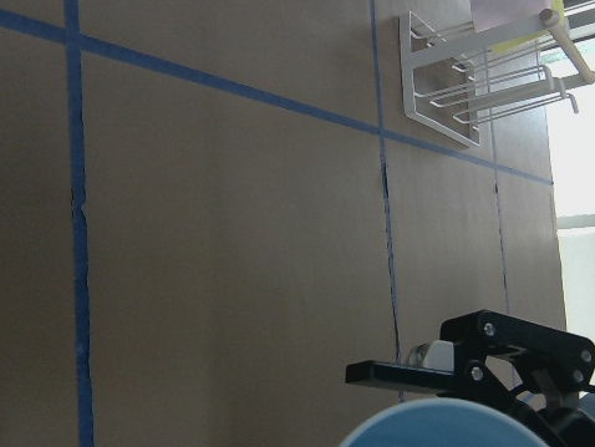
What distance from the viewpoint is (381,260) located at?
24.90 inches

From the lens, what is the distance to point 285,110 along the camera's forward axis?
1.693ft

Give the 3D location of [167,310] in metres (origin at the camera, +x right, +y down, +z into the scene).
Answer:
(-0.087, 0.058, 0.382)

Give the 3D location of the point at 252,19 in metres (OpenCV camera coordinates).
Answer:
(-0.038, -0.172, 0.489)

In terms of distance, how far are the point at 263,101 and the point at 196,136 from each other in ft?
0.30

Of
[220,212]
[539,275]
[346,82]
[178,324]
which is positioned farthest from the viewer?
[539,275]

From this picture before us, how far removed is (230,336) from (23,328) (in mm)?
163

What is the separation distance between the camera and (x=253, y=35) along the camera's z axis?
1.601ft

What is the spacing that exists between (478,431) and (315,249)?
1.057 feet

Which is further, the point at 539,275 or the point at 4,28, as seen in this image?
the point at 539,275

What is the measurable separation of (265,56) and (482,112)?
1.850 feet

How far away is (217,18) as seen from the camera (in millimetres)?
453

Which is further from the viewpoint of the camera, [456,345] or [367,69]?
[367,69]

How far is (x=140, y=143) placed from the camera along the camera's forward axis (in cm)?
37.8

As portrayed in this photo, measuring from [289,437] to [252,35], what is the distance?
0.34m

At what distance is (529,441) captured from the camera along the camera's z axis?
0.21m

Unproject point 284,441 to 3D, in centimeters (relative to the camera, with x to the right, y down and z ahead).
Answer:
(-1.1, 17.7, 46.8)

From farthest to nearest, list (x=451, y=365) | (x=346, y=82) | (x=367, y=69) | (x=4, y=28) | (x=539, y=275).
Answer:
(x=539, y=275)
(x=367, y=69)
(x=346, y=82)
(x=4, y=28)
(x=451, y=365)

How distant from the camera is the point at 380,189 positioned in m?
0.65

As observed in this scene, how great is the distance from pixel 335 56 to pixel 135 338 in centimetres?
36.7

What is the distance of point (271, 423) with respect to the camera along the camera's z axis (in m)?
0.46

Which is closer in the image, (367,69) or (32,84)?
(32,84)

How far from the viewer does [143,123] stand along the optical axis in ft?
1.25
